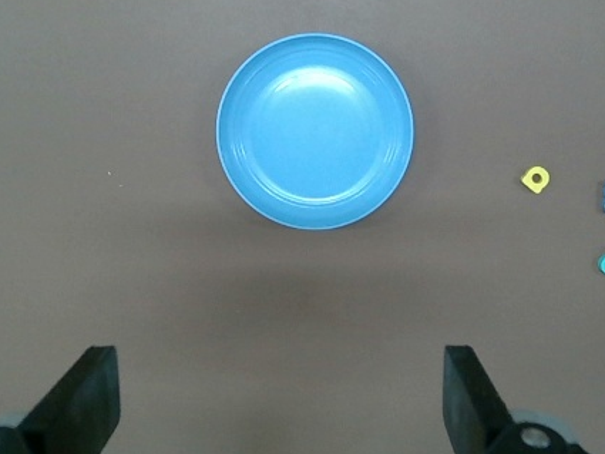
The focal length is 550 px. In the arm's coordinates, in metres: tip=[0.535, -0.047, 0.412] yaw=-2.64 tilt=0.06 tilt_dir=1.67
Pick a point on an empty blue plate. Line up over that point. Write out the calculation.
Empty blue plate: pixel (313, 130)
Going straight down, the gripper lands at: (316, 153)
Gap right in the image ≈ -0.003 m
Gap up in the image ≈ 0.024 m
Image right, in the arm's axes = (cos(yaw), sin(yaw)) = (cos(-2.64), sin(-2.64)) = (-0.877, -0.481)
Image up, in the arm's axes = (-sin(yaw), cos(yaw)) = (0.481, -0.877)
Move = gap right * image right + gap up * image up = -0.003 * (-0.877, -0.481) + 0.024 * (0.481, -0.877) = (0.014, -0.020) m
Target = tip + move = (0.535, -0.047) + (0.014, -0.020) = (0.549, -0.067) m
Length of the move = sqrt(0.014^2 + (-0.020)^2) = 0.024 m
Lined up to begin with (within 0.02 m)? 0.024 >= 0.02, so no
